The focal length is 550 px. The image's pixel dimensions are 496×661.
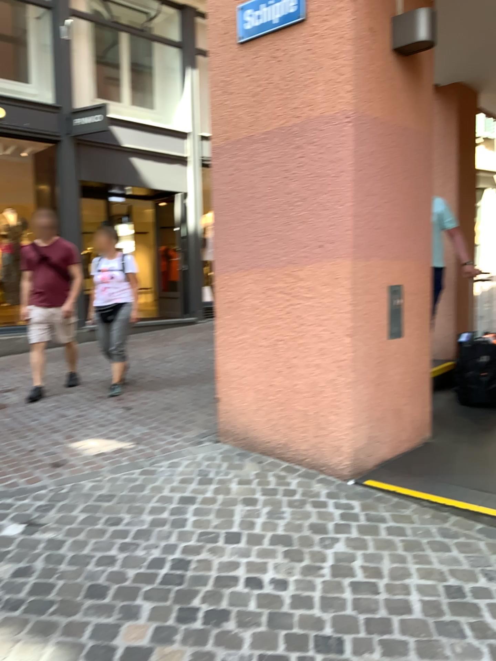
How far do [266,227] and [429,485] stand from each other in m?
1.62

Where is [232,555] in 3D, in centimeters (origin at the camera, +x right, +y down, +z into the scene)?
(-7, 93, 227)

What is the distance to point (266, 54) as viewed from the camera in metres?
3.02

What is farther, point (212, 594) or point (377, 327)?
point (377, 327)

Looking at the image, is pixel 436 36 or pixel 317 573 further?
pixel 436 36

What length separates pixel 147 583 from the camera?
2102 millimetres

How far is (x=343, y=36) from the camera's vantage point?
9.09ft

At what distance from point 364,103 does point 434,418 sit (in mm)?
2190

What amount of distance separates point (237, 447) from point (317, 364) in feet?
2.66

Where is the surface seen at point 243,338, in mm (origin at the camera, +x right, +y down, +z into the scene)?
(-37, 58, 3305)

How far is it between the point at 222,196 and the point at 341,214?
0.79m

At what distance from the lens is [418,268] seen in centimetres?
334

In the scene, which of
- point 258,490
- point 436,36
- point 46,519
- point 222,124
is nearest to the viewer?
point 46,519

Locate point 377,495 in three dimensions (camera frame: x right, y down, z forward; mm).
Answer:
(633, 827, 2742)

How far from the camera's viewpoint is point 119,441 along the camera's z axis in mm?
3631

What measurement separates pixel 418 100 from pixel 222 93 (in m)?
1.16

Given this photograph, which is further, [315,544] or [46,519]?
[46,519]

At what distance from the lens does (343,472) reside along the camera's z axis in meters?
2.99

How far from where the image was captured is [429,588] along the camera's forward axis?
2.03 metres

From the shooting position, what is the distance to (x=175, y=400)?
4.57 m

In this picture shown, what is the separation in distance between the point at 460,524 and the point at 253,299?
5.18 ft

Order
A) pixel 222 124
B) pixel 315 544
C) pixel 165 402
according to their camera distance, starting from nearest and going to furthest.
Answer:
pixel 315 544 → pixel 222 124 → pixel 165 402

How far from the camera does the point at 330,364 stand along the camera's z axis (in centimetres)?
294
